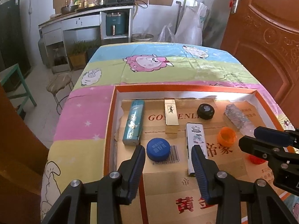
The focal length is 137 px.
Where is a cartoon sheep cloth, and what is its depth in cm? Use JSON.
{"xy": [148, 62], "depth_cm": 34.5}
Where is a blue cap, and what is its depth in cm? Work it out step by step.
Position in the image: (158, 149)
Opposite edges: (158, 137), (158, 162)
Span in the image = 162 - 137 = 25 px
Actual span ≈ 3.1 cm
Depth = focal length * actual span / span in the image = 137 * 3.1 / 25 = 17.0 cm
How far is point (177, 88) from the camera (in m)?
0.235
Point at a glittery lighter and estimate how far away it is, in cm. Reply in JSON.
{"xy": [236, 116], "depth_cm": 21.7}
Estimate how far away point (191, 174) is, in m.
0.148
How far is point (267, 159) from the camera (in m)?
0.103
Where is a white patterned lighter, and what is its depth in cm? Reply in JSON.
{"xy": [196, 139], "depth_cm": 17.8}
